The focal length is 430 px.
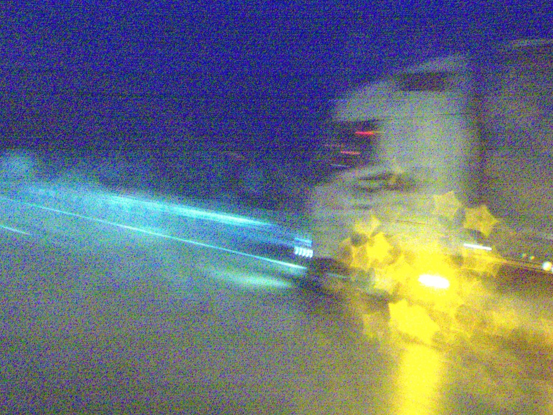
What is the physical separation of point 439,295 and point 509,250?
1092 mm

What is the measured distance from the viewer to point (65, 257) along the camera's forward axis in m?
7.67

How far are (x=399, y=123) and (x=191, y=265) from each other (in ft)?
16.0

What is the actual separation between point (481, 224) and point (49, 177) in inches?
874

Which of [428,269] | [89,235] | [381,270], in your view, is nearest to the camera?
[428,269]

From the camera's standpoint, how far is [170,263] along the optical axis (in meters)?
8.68

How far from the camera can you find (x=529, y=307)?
5404 millimetres

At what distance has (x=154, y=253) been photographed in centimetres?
973

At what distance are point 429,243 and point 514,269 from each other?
1.13m

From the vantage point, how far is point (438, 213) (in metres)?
6.06

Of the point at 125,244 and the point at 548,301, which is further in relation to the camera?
the point at 125,244

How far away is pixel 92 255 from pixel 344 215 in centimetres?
491

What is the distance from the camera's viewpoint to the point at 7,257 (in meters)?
7.25

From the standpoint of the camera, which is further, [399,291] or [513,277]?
[399,291]

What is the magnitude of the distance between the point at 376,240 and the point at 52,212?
540 inches

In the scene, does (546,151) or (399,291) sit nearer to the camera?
(546,151)

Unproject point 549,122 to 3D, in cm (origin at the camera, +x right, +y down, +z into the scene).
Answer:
(356, -106, 540)

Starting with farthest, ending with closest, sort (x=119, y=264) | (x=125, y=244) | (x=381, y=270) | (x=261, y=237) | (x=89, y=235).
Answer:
(x=261, y=237) → (x=89, y=235) → (x=125, y=244) → (x=119, y=264) → (x=381, y=270)

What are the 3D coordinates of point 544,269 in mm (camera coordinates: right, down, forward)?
(3454, 768, 5374)

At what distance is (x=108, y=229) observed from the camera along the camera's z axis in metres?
12.2

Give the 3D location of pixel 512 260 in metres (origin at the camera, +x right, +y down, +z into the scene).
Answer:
(3.14, 0.68, 5.56)

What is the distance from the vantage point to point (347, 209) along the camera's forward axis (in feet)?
22.4

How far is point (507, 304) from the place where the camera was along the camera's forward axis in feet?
18.1
